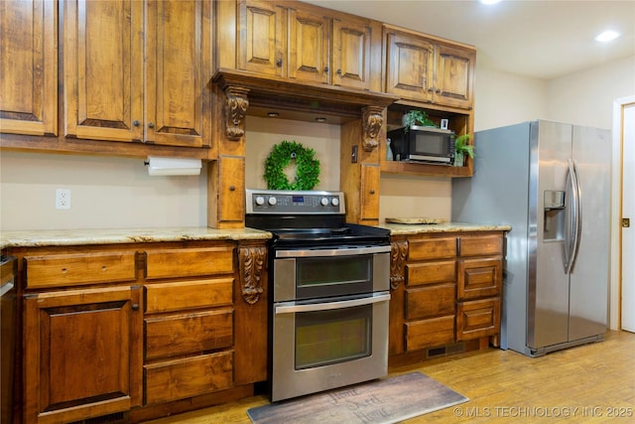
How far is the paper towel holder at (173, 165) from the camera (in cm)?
234.2
